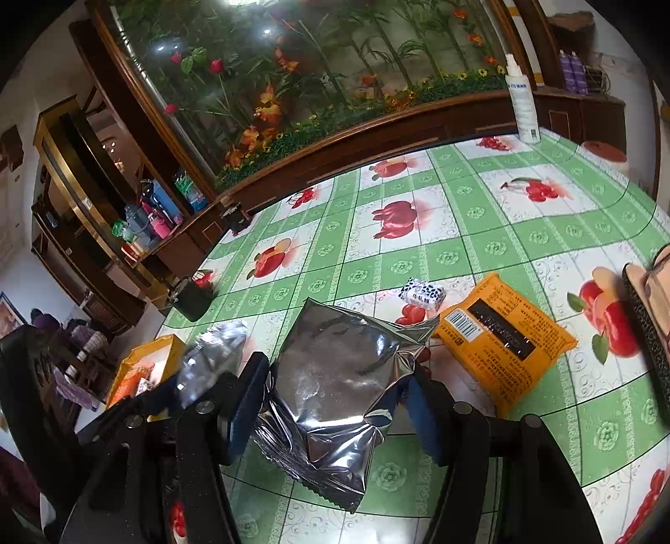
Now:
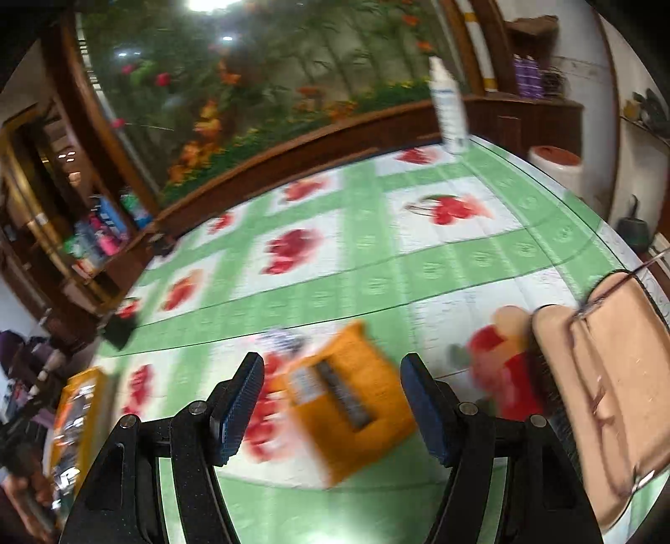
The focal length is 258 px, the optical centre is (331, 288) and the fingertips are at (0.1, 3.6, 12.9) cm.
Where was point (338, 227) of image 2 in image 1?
[443, 200]
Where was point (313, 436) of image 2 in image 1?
[483, 369]
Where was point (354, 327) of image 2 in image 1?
[493, 277]
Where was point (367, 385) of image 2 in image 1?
[521, 320]
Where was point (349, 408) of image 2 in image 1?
[512, 339]
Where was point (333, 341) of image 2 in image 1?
[480, 287]
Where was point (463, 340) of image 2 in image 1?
[575, 290]
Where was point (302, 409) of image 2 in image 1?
[467, 346]
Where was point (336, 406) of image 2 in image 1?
[500, 340]
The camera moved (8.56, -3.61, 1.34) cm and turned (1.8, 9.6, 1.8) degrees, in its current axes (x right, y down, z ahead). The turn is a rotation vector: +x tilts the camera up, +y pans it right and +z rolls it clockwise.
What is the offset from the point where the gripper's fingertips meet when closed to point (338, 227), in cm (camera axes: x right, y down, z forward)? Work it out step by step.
Same point in image 1: (443, 200)
Lens distortion: too large to triangulate
Depth: about 31.9 cm
Right of the camera: about 0.9 cm
Down from the camera: about -7.7 cm
Offset = (right, down, depth) - fingertips = (0.9, -7.7, 31.9) - (0.1, 3.6, 12.9) = (0.8, -11.3, 19.0) cm
Is that point where the fingertips would close? no
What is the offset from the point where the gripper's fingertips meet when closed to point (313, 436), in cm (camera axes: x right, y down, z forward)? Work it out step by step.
Same point in image 1: (483, 369)
Lens distortion: too large to triangulate
Depth: about 13.8 cm
Right of the camera: about -1.1 cm
Down from the camera: about 9.0 cm
Offset = (right, down, depth) - fingertips = (-1.1, 9.0, 13.8) - (0.1, 3.6, 12.9) = (-1.2, 5.4, 0.9) cm
Is that point where the fingertips would close? no
